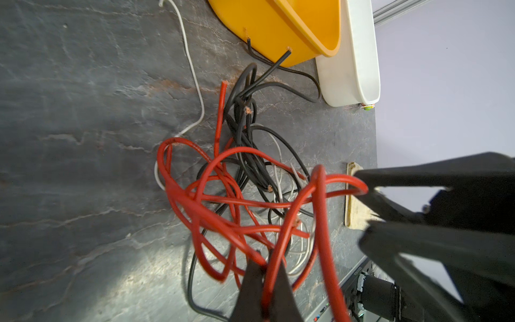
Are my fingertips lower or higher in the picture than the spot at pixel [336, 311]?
The fingertips are higher in the picture.
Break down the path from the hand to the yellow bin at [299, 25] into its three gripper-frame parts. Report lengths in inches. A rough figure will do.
About 1 inch to the right, 4 inches up and 5 inches forward.
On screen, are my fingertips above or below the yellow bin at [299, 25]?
The fingertips appear below the yellow bin at [299, 25] in the picture.
